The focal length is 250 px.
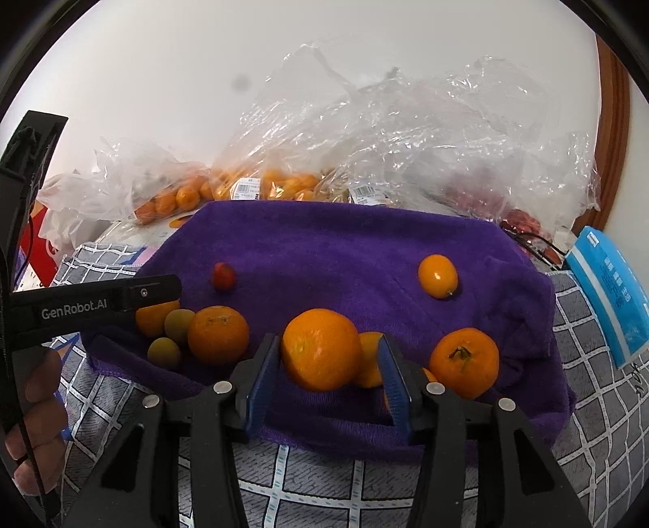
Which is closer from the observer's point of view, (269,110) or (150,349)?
(150,349)

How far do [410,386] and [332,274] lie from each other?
148 millimetres

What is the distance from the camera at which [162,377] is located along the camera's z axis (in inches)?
4.30

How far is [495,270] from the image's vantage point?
0.177 metres

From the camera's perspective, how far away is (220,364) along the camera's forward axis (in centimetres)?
14.1

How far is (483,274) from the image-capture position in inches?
7.51

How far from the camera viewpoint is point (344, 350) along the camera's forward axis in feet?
0.336

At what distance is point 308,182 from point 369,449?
29.7 centimetres

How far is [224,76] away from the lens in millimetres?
286

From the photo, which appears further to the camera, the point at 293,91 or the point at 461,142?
the point at 293,91

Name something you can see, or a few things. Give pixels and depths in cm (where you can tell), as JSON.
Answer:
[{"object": "kumquat", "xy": [438, 276], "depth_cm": 18.0}, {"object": "small red fruit", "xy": [224, 276], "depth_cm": 19.6}, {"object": "purple towel", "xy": [345, 252], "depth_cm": 23.5}, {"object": "blue packet", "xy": [613, 293]}]

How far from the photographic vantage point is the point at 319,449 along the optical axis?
106 millimetres

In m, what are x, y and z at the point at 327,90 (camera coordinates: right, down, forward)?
(-0.003, -0.233, 0.252)

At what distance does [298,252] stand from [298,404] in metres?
0.145

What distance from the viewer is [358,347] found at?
0.107 meters

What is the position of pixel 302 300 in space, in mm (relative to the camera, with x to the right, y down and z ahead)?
(-21, 19, 195)

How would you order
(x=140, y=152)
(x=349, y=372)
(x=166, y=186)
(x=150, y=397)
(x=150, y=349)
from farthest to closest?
(x=166, y=186)
(x=140, y=152)
(x=150, y=349)
(x=349, y=372)
(x=150, y=397)

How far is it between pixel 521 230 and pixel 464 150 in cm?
12.7
